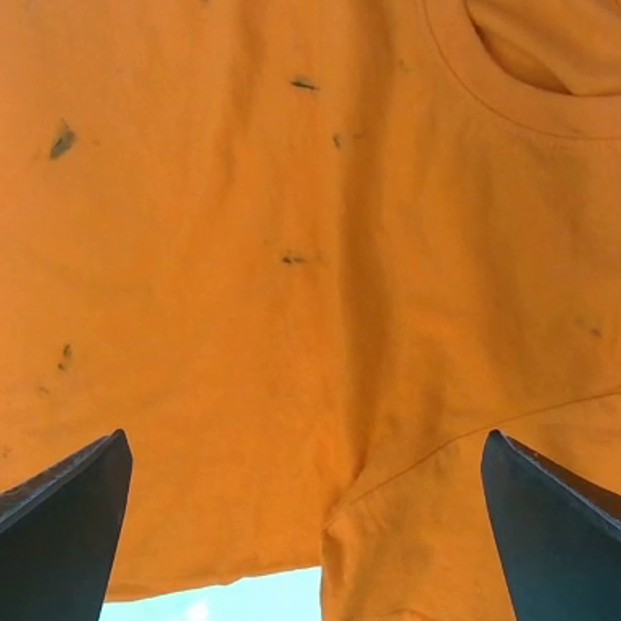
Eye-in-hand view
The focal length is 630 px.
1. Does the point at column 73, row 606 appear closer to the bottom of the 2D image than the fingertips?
yes
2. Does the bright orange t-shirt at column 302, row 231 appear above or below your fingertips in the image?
above
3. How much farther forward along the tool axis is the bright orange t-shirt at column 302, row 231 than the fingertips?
0.16 m
